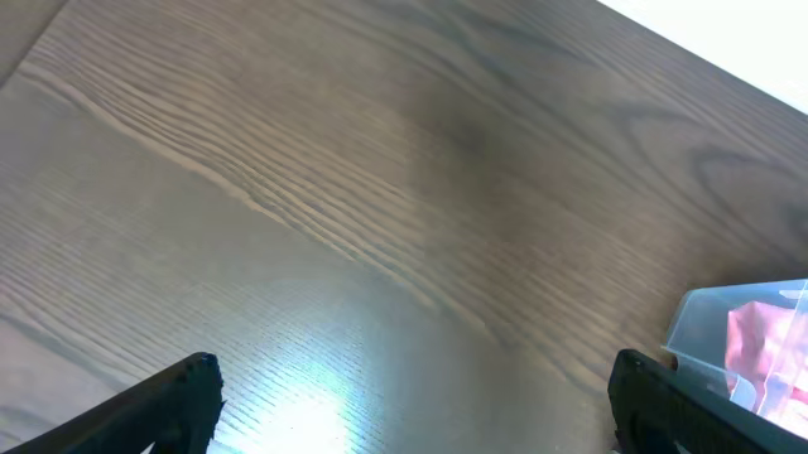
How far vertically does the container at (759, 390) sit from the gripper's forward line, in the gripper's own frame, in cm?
Down: 17.5 cm
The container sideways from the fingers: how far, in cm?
Right: 27.0 cm
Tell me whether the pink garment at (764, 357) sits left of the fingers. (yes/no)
No
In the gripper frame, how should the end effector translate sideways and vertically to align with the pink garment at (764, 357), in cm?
Right: 27.8 cm, down: 15.6 cm
